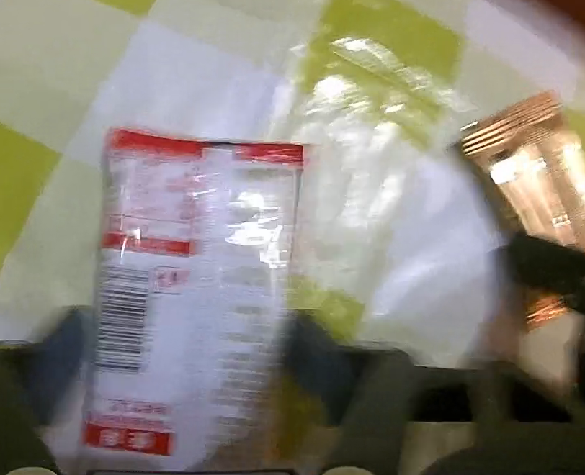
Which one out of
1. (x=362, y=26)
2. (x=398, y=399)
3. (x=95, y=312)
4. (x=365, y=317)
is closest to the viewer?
(x=398, y=399)

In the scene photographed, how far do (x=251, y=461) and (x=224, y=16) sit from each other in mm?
155

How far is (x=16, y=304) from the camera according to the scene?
0.157m

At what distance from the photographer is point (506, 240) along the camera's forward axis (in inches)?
7.53

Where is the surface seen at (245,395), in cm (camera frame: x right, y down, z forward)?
(-1.3, 4.7, 15.4)

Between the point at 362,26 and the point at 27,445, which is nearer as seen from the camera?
the point at 27,445

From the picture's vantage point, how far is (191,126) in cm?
17.8

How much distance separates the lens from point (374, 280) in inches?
7.06

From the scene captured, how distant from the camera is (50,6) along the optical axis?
0.175 m

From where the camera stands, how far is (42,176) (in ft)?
0.543

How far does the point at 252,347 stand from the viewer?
156mm

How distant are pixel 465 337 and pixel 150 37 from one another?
0.156 metres

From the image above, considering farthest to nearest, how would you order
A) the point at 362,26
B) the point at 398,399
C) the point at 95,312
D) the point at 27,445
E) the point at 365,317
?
1. the point at 362,26
2. the point at 365,317
3. the point at 95,312
4. the point at 398,399
5. the point at 27,445

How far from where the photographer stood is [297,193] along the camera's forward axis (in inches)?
6.66

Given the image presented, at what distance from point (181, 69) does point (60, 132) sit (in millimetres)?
49

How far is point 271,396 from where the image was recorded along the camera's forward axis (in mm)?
156

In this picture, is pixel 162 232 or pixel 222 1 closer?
pixel 162 232

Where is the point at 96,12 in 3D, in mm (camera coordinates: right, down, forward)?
(-71, -84, 179)

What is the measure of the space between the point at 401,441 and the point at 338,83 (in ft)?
0.472

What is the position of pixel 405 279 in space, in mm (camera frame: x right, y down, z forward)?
(39, 14, 180)

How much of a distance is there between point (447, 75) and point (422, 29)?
0.022 metres

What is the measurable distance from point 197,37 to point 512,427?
165mm

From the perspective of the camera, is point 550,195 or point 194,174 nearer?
point 194,174
